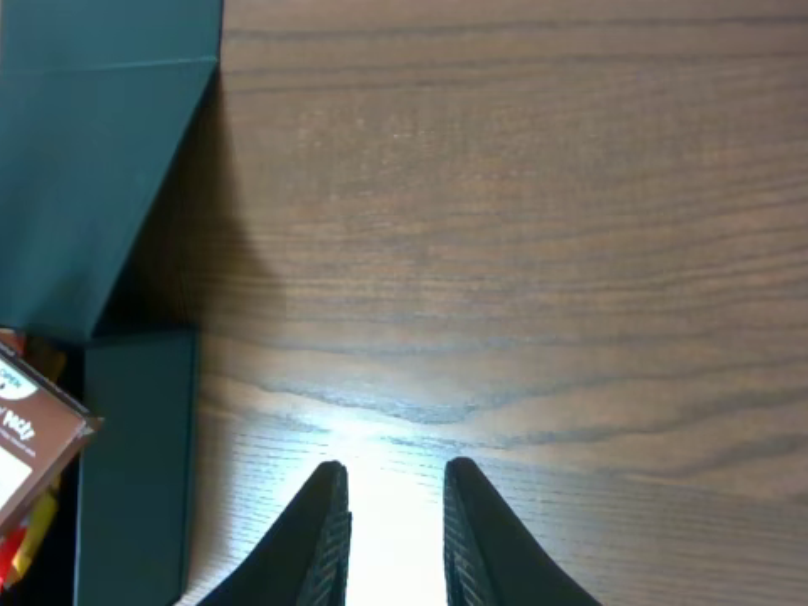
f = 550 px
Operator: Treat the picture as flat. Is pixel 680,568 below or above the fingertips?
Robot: below
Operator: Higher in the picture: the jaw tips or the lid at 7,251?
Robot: the lid at 7,251
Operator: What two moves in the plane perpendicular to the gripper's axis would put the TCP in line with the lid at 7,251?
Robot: left 22.0 centimeters, then down 3.3 centimeters
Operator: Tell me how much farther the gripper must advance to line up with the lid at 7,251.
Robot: 22.1 centimeters
